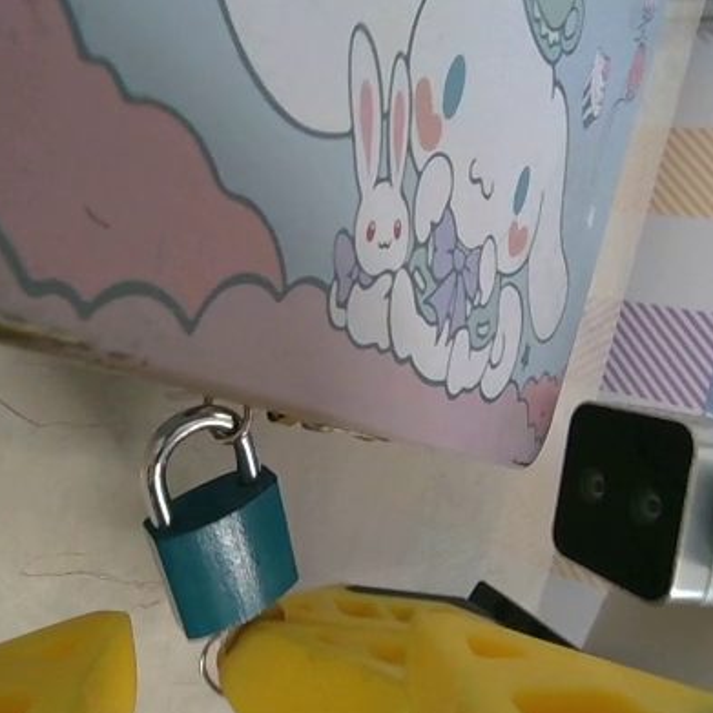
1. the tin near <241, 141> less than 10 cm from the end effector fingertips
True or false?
True
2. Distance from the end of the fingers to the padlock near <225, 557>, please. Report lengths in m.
0.029 m
